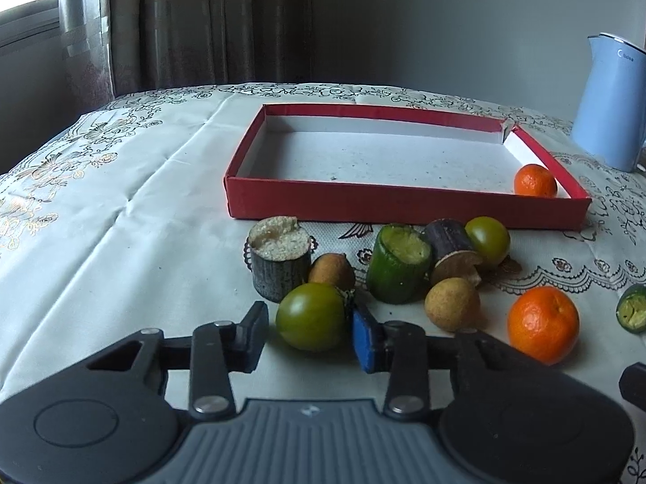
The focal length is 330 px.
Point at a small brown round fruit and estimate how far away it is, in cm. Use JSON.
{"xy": [452, 305], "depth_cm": 15.3}
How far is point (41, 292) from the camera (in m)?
0.171
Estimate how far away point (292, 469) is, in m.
0.044
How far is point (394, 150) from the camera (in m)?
0.340
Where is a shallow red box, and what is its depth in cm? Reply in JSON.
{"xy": [320, 162], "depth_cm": 31.1}
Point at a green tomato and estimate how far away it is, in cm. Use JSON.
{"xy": [310, 319], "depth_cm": 14.1}
